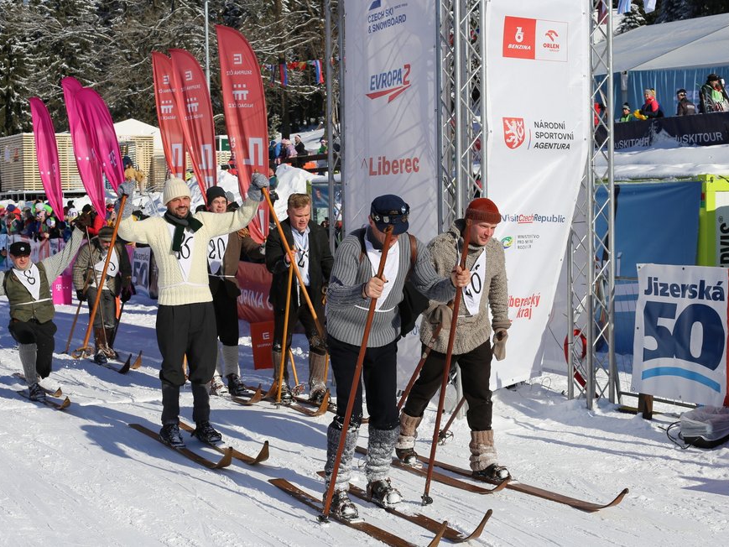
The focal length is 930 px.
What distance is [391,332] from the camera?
5.48 metres

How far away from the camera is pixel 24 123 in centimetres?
6208

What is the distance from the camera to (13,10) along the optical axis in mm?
42161

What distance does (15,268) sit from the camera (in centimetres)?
891

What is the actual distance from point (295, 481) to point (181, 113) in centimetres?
1067

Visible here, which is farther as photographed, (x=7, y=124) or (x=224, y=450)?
(x=7, y=124)

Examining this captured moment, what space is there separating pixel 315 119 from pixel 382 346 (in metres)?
49.6

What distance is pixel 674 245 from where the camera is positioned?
12030 mm

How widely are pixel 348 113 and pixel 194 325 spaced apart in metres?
3.24

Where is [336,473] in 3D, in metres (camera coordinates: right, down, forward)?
(-0.16, 1.15, 5.32)

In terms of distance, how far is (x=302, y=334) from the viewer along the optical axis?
14268 millimetres

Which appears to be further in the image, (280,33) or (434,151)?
(280,33)

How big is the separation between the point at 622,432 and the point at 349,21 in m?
4.63

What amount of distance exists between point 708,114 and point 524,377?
11.8 meters

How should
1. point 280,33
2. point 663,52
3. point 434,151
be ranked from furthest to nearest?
point 280,33 → point 663,52 → point 434,151

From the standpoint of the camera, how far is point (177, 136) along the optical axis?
16.2m

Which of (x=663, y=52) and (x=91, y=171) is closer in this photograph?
(x=91, y=171)

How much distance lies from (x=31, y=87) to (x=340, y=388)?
43.8m

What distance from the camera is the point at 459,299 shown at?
5538 mm

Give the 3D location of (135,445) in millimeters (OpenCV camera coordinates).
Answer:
(-1816, 1360, 7356)

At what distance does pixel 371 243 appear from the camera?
531 cm

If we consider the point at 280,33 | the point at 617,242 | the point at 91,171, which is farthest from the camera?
the point at 280,33

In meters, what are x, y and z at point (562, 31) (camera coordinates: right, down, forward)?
(1.78, -2.17, 8.32)
